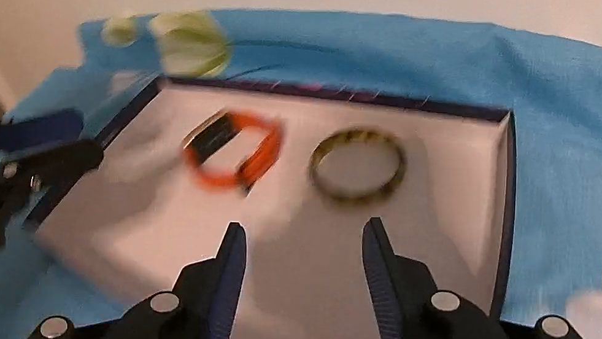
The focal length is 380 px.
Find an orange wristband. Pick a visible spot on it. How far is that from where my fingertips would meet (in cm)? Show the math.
Where the fingertips would meet: at (305, 242), depth ≈ 12.9 cm
Orange wristband: at (223, 126), depth ≈ 27.7 cm
Forward = object depth − fingertip depth = 27.7 − 12.9 = 14.8 cm
Right of the fingertips ≈ -6.0 cm
Down from the fingertips ≈ -4.6 cm
Total distance = √(forward² + right² + down²) = √(14.8² + (-6.0)² + (-4.6)²) = 16.6 cm
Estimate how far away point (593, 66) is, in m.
0.222
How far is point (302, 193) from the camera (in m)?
0.235
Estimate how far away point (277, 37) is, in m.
0.349
